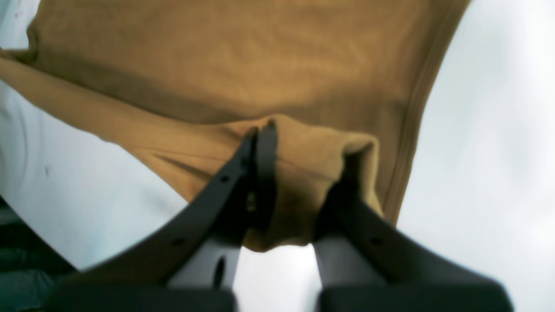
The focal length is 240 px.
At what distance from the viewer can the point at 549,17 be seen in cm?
14.3

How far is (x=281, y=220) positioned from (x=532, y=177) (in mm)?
162

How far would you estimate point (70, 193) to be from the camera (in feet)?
1.082

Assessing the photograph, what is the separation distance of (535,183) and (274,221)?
0.165m

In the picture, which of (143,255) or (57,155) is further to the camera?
(57,155)

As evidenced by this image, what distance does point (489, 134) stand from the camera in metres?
0.151

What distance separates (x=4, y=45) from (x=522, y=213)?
2.659 ft

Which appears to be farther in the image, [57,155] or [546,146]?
[57,155]

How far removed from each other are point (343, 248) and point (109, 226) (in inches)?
12.91

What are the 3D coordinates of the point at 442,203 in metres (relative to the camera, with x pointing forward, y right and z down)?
(0.159, 0.111, 0.031)

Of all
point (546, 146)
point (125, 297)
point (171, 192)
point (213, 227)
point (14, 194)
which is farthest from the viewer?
point (14, 194)

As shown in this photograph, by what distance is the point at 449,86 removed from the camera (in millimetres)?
161

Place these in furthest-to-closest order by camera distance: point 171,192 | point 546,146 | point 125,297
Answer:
point 171,192, point 546,146, point 125,297

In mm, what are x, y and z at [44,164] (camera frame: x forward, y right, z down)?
(363, -362, 13)

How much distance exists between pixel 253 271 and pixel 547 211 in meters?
0.207

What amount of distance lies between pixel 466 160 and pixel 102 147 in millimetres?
385

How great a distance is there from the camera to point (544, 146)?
140 mm

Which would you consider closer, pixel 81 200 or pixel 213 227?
pixel 213 227

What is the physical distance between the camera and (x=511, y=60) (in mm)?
149

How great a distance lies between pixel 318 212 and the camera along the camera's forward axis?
0.083 meters

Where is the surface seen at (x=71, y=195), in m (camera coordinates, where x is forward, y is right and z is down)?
(0.329, -0.288, 0.054)

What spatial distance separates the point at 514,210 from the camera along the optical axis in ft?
0.473

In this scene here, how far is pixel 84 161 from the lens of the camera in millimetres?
321
